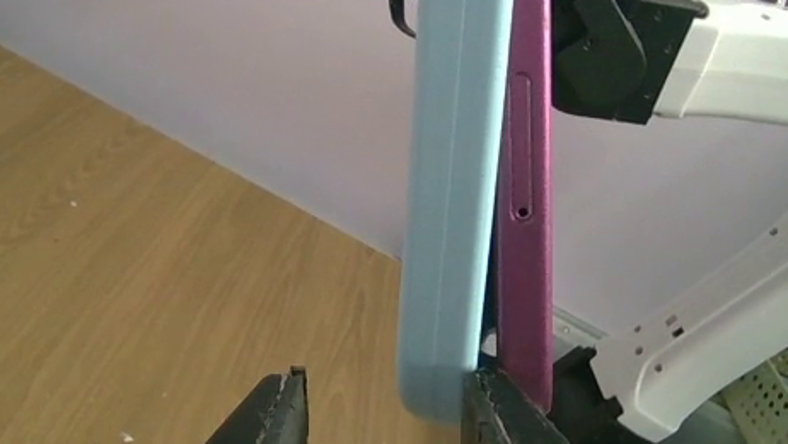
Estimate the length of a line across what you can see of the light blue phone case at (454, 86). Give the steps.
Real span ≈ 1.1 cm
Endpoints: (417, 84), (504, 89)
Apparent span = sqrt((504 - 417)^2 + (89 - 84)^2) = 87 px
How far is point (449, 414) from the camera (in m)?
0.097
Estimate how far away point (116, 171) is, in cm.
62.0
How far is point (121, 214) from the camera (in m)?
0.580
